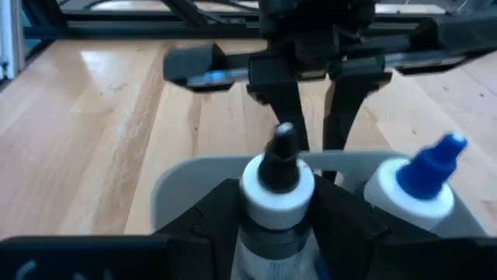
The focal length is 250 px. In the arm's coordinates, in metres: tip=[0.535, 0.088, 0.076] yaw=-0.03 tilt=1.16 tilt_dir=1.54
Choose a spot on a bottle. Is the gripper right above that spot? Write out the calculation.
Bottle: at (276, 181)
Spot straight below the gripper: (266, 254)
Error right in the image ≈ -0.002 m
Error up in the image ≈ -0.013 m (measured in the arm's xy plane; from this camera angle, the point appears above the landing spot)
Image right, in the arm's axes = (cos(yaw), sin(yaw)) = (cos(-0.03), sin(-0.03)) = (1.000, -0.030)
Image up, in the arm's axes = (-sin(yaw), cos(yaw)) = (0.030, 1.000)
Move = error right × image right + error up × image up = -0.002 × (1.000, -0.030) + (-0.013) × (0.030, 1.000) = (-0.002, -0.013) m
Target = tip + move = (0.535, 0.088) + (-0.002, -0.013) = (0.533, 0.075) m
Length of the move = √((-0.002)² + (-0.013)²) = 0.013 m
Lined up (within 0.02 m)? 0.013 < 0.02, so yes
